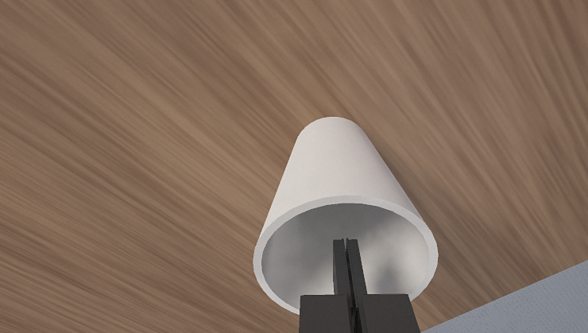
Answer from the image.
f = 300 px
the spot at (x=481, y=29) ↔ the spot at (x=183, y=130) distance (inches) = 7
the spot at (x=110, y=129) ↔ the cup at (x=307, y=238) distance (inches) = 5
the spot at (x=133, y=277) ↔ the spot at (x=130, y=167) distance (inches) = 4
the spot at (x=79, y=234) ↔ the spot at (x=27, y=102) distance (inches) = 4
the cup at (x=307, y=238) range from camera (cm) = 15
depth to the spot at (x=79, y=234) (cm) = 23
